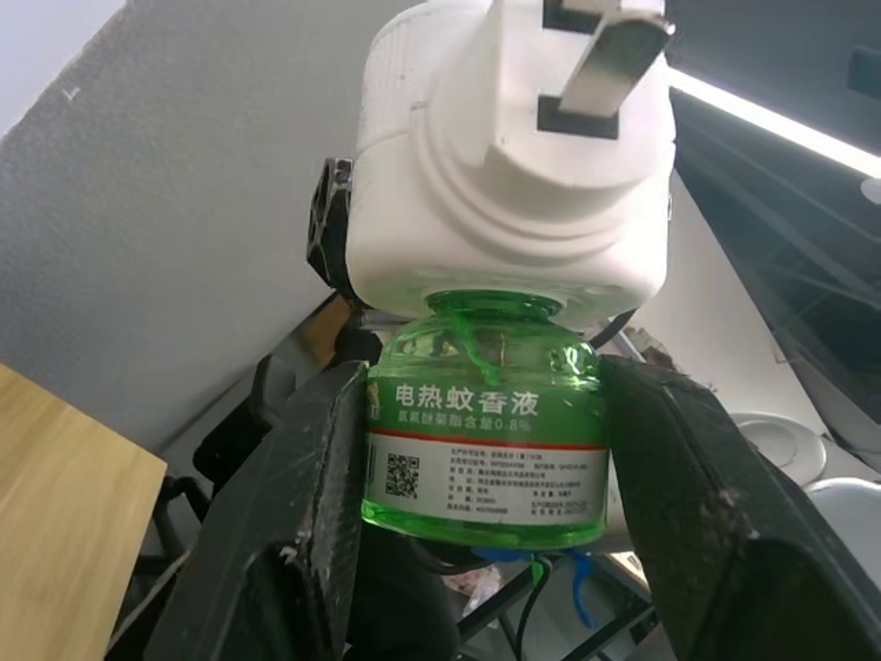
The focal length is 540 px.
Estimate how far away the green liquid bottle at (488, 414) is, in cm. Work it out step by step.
Physical size ≈ 4.1 cm
Edges: (483, 546), (493, 295)
Size in the image = √((493 - 483)² + (546 - 295)²) = 251 px
Distance = focal length · physical size / size in the image = 540 · 4.1 / 251 = 8.8 cm
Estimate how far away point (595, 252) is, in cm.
8.8
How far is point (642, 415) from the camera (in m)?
0.081
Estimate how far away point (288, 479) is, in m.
0.066
